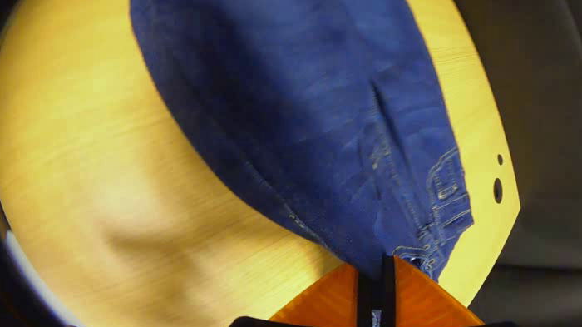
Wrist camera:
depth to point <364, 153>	19.3 centimetres
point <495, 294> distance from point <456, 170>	61.4 centimetres
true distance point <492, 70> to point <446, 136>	26.8 centimetres
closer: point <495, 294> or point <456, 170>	point <456, 170>
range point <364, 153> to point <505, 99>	40.3 centimetres
